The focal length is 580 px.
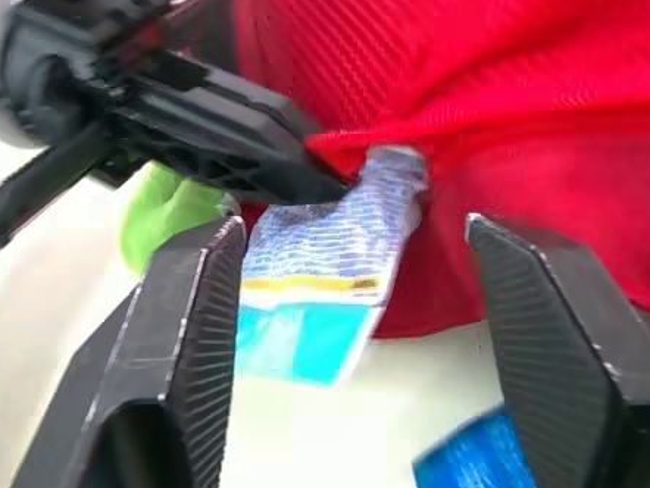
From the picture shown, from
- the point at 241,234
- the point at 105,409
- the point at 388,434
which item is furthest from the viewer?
the point at 388,434

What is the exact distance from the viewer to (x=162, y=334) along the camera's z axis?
6.4 centimetres

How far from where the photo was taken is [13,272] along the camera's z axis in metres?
0.295

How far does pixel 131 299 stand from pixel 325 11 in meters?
0.138

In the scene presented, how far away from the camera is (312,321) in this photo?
0.151 m

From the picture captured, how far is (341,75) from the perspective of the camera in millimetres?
174

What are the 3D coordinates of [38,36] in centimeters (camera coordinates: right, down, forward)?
(-7.6, -5.5, 14.3)

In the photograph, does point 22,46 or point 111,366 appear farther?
point 22,46

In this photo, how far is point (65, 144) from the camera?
0.523 feet

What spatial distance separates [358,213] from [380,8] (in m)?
0.065

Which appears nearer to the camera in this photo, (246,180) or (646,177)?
(646,177)

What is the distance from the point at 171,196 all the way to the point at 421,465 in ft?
0.385

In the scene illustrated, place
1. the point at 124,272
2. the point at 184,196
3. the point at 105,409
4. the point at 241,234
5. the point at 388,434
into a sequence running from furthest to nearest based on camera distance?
the point at 124,272 > the point at 184,196 > the point at 388,434 > the point at 241,234 > the point at 105,409

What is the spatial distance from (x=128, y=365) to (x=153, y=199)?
0.148m

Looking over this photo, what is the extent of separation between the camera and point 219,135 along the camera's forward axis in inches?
5.97

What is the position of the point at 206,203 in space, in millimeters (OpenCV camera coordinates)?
(-39, -13, 187)

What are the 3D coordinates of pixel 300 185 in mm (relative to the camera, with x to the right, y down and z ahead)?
(-7, -16, 158)

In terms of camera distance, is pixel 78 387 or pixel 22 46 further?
pixel 22 46

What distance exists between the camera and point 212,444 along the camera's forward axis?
72mm

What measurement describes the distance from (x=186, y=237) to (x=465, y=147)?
0.081 meters

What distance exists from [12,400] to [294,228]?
170 mm

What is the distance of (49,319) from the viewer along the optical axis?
0.258 meters

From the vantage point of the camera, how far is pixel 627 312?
0.225ft
